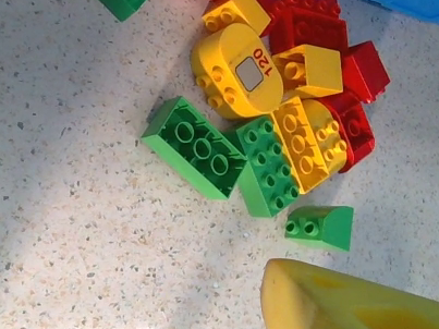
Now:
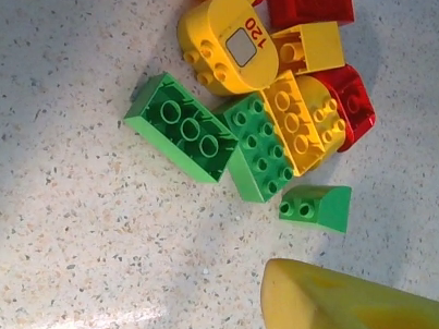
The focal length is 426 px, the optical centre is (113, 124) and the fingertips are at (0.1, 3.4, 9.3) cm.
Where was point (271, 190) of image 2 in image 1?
[278, 205]
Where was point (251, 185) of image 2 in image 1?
[259, 201]
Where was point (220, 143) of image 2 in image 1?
[230, 162]
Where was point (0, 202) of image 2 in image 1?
[28, 211]
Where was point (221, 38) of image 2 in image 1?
[231, 65]
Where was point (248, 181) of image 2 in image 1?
[257, 196]
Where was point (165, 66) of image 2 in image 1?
[178, 91]
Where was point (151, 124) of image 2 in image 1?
[166, 143]
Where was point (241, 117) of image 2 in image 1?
[252, 134]
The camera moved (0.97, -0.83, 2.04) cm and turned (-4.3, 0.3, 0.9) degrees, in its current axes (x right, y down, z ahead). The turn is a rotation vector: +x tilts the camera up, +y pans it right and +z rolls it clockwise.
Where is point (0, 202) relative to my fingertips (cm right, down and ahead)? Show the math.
Match in image 1: (28, 211)
Lens distortion: small
With the camera's turn undone = (28, 211) rotated by (4.3, -0.3, -0.9) degrees = (28, 180)
Parallax in x = 28 - 0 = 28 px
Pixels from centre = 28 - 113 = -85 px
Depth = (focal length * move right - pixels from centre * move ahead) / parallax = (426 * 0.97 - (-85) * 2.04) / 28 = (413.22 - (-173.4)) / 28 = 586.62 / 28 = 21.0 cm
Right of the camera = (x - centre x) * depth / focal length = (0 - 113) * 21.0 / 426 = -5.6 cm
Down from the camera = (y - centre y) * depth / focal length = (202 - 124) * 21.0 / 426 = 3.8 cm
Offset = (right, down, depth) - fingertips = (-5.6, 3.8, 21.0) - (0.1, 3.4, 9.3) = (-5.7, 0.4, 11.7) cm
If I closed now, would that point be between the fingertips? no
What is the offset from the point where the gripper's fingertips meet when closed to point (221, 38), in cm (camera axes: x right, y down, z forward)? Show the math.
Match in image 1: (231, 65)
Lens distortion: small
With the camera's turn undone = (231, 65) rotated by (4.3, -0.3, -0.9) degrees = (229, 30)
Parallax in x = 229 - 221 = 8 px, too small to triangulate
Estimated depth ≈ 24.3 cm
Right of the camera = (x - centre x) * depth / focal length = (221 - 113) * 24.3 / 426 = 6.2 cm
Down from the camera = (y - centre y) * depth / focal length = (38 - 124) * 24.3 / 426 = -4.9 cm
Offset = (right, down, depth) - fingertips = (6.2, -4.9, 24.3) - (0.1, 3.4, 9.3) = (6.1, -8.3, 15.0) cm
If I closed now, would that point be between the fingertips? no
